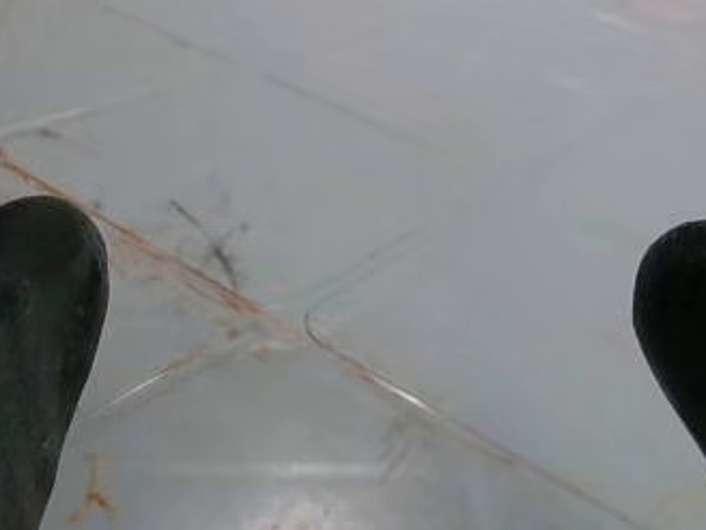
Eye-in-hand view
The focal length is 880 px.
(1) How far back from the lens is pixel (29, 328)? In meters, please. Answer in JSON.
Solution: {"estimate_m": 0.078}
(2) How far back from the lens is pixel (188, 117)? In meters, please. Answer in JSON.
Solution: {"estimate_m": 0.301}
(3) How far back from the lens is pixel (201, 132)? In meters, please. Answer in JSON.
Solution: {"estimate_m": 0.294}
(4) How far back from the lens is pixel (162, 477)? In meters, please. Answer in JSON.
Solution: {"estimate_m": 0.177}
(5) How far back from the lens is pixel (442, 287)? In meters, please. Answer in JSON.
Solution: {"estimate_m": 0.249}
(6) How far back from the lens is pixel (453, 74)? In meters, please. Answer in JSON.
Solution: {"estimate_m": 0.381}
